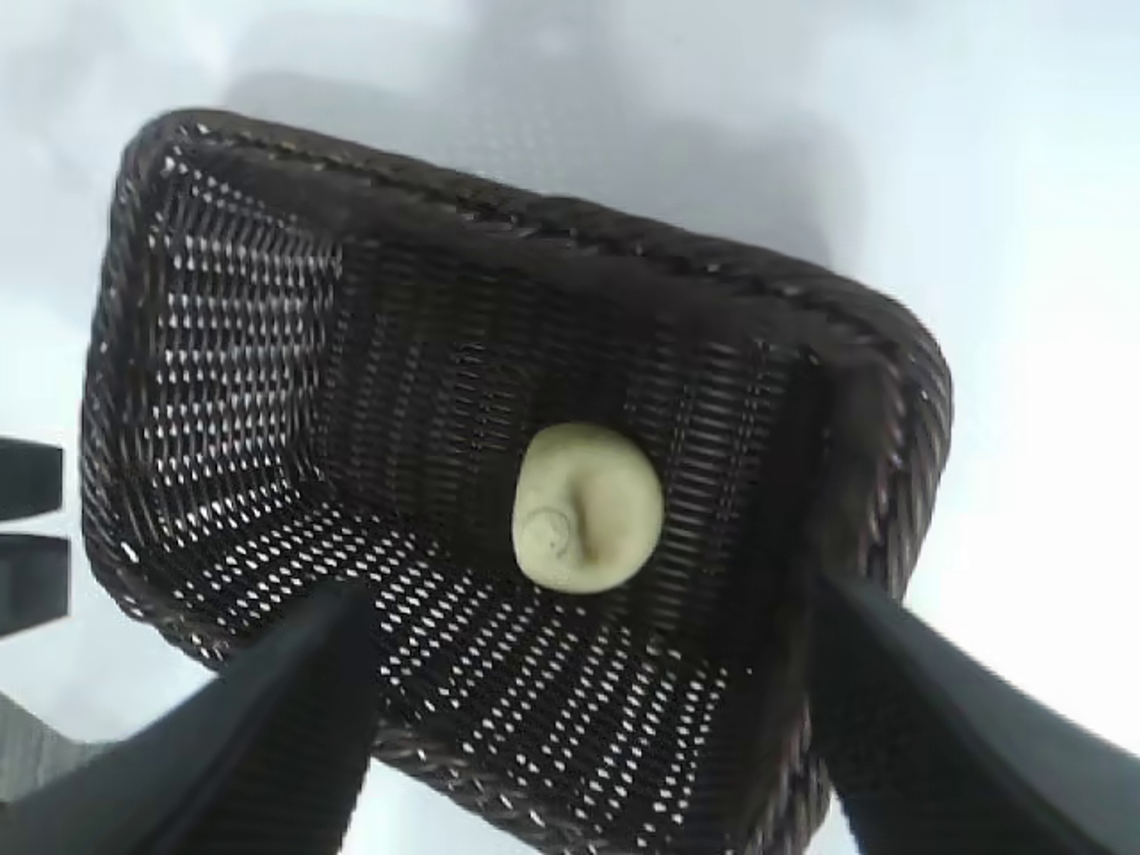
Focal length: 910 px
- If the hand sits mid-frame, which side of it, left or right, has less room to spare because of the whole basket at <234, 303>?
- left
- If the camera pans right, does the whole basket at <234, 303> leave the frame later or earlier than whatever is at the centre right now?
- earlier
